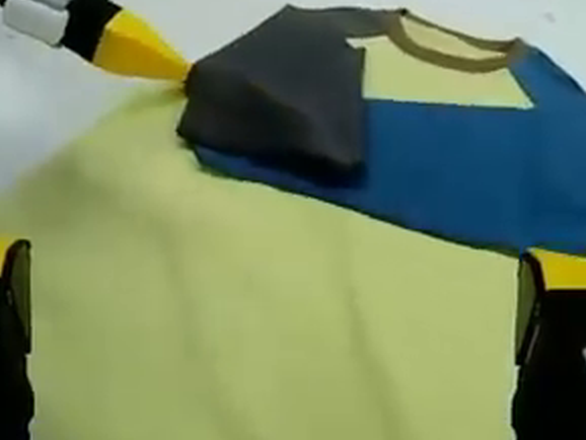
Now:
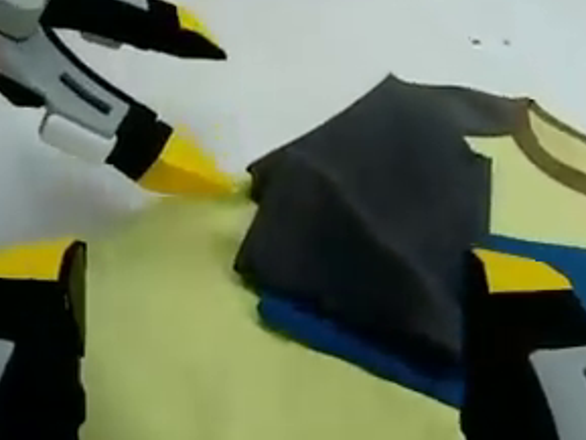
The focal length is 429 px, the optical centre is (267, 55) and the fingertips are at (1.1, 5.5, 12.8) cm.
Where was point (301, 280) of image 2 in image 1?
[226, 136]
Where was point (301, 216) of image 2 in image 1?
[222, 98]
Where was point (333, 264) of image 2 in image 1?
[247, 123]
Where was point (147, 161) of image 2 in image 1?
[97, 31]
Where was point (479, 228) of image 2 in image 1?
[356, 93]
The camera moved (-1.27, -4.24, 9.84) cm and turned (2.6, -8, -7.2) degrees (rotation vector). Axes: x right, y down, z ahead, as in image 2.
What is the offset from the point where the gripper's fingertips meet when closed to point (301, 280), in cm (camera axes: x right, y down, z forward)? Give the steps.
Same point in image 1: (226, 136)
Lens distortion: too large to triangulate
Depth ~ 18.6 cm
Right of the camera ~ 1.6 cm
Down from the camera ~ 10.9 cm
From the fingertips = (right, down, depth) - fingertips = (1.6, 10.9, 18.6) - (1.1, 5.5, 12.8) = (0.5, 5.4, 5.8) cm
Between the fingers? no
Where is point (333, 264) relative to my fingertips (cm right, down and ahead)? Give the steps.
Same point in image 1: (247, 123)
Lens distortion: too large to triangulate
Depth ~ 19.2 cm
Right of the camera ~ 3.3 cm
Down from the camera ~ 10.3 cm
From the fingertips = (right, down, depth) - fingertips = (3.3, 10.3, 19.2) - (1.1, 5.5, 12.8) = (2.2, 4.8, 6.4) cm
Between the fingers? no
